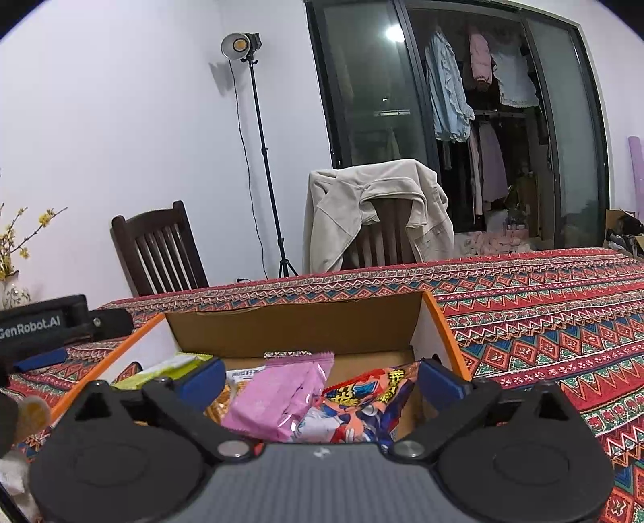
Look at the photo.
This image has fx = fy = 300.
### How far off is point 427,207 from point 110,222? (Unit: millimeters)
around 1068mm

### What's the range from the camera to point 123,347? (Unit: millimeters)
around 271mm

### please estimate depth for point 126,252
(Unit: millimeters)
around 751mm

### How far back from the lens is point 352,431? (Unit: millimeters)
around 133mm

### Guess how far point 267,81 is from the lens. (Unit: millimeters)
around 1468mm

